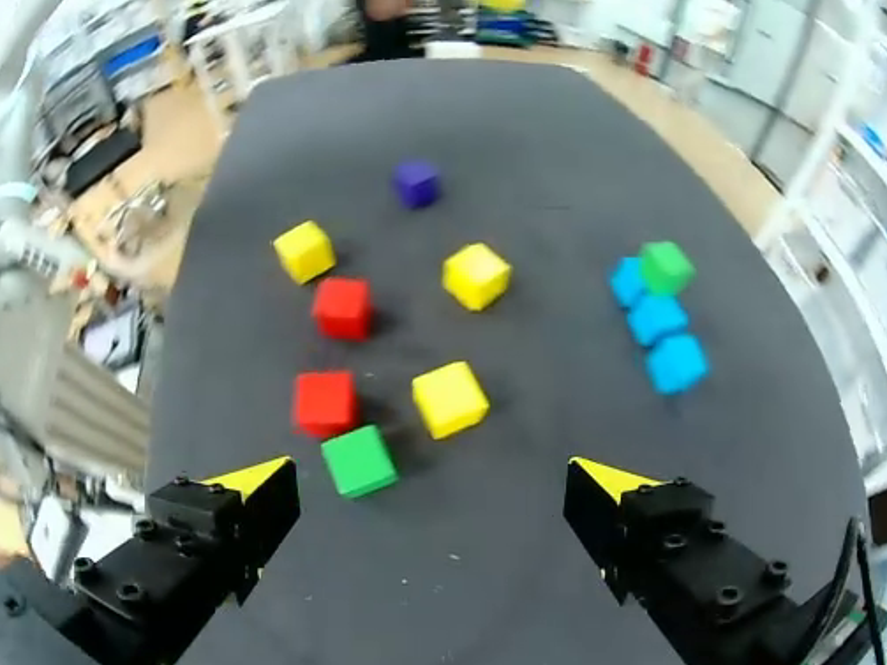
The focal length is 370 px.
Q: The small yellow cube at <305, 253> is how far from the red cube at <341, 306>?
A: Roughly 6.0 cm
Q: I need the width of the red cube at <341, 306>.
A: Roughly 3.7 cm
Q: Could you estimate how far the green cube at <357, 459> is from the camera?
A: Roughly 17.8 cm
